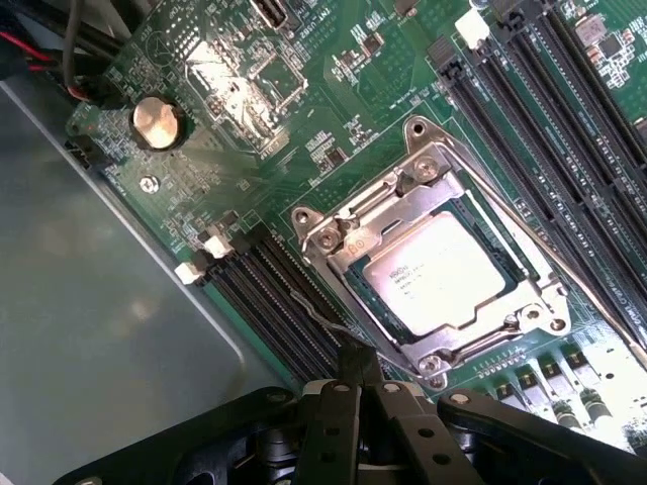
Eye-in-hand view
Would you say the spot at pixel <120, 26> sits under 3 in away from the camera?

No.

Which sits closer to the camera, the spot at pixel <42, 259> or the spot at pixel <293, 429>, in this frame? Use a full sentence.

For the spot at pixel <42, 259> versus the spot at pixel <293, 429>, closer to the camera is the spot at pixel <293, 429>.

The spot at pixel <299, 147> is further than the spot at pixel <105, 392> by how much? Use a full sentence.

Taking the spot at pixel <105, 392> as the reference, the spot at pixel <299, 147> is farther away by 1.0 in.

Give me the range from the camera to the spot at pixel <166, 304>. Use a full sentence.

As far as I can tell, the spot at pixel <166, 304> is 6.6 in from the camera.

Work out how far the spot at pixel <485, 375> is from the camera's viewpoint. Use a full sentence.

Relative to the camera, the spot at pixel <485, 375> sits at a depth of 6.7 in.

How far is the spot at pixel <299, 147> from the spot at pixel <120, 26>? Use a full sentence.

The spot at pixel <120, 26> lies at a distance from the spot at pixel <299, 147> of about 3.8 in.

